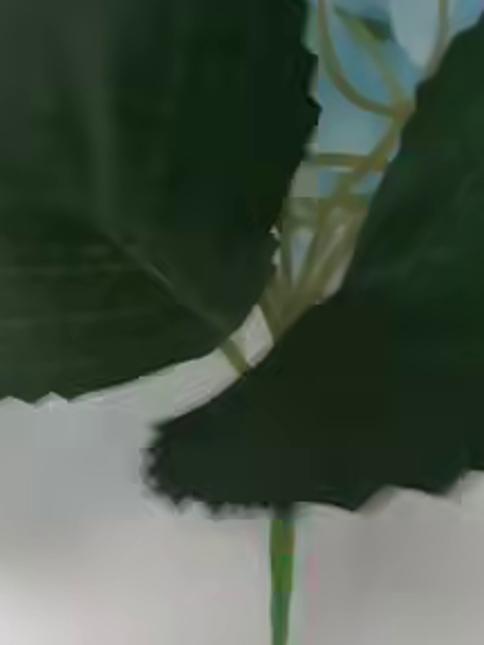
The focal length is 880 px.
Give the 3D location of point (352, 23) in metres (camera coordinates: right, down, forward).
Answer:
(0.028, -0.074, 0.222)

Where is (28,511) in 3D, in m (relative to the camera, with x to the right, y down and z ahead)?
(-0.051, 0.046, 0.211)

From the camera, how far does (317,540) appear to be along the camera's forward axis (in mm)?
207

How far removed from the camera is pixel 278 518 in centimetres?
20.9

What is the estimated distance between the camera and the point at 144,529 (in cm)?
20.9

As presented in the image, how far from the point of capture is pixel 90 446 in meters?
0.213

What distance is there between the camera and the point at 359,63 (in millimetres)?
221

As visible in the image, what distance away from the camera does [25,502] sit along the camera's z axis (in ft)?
0.692

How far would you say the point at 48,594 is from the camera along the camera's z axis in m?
0.207

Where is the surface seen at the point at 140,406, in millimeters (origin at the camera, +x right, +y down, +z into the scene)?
(-25, 21, 214)

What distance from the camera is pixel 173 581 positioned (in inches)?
8.14

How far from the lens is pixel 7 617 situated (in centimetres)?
20.7
